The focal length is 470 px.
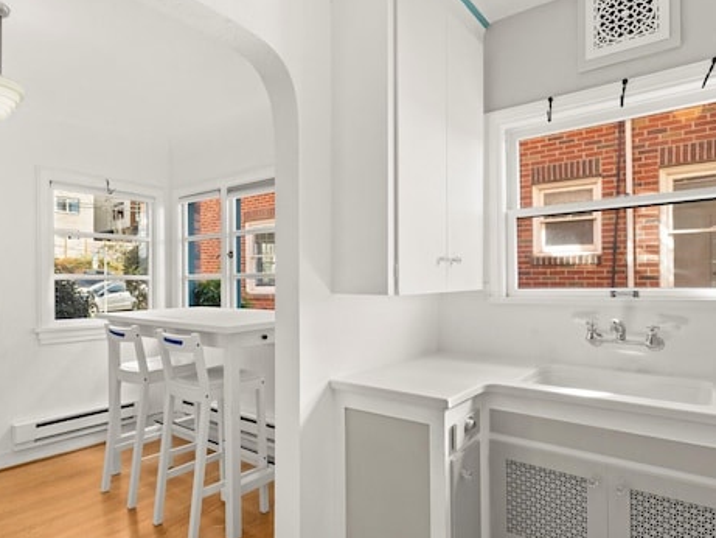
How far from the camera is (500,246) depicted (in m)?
2.41

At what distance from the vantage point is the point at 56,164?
369 centimetres

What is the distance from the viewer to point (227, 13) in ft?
4.90

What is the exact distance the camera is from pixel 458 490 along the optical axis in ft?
5.34

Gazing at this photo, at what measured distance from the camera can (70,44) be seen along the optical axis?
2599mm

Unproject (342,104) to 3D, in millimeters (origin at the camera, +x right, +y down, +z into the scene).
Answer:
(-60, -626, 1835)

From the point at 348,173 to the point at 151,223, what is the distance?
3235mm

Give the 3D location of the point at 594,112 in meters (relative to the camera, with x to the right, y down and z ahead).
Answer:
(1.09, -0.72, 2.22)

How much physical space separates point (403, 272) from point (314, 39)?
0.94m

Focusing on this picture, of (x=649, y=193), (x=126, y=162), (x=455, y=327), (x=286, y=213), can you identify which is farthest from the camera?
(x=126, y=162)

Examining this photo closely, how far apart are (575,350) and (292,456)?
4.44ft

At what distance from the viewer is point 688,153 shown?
6.77ft

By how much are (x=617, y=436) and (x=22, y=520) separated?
3.05 meters

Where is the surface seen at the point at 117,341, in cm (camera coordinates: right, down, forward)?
(-148, 45, 288)

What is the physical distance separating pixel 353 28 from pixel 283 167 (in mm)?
585

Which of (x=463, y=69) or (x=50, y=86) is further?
(x=50, y=86)

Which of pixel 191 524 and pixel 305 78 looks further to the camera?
pixel 191 524

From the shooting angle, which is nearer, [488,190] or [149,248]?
[488,190]

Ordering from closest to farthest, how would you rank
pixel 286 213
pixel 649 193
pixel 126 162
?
pixel 286 213 → pixel 649 193 → pixel 126 162

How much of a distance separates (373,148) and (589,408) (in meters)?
1.17

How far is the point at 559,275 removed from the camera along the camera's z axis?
2356 millimetres

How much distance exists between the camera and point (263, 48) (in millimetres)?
1649

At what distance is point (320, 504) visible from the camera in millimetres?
1799
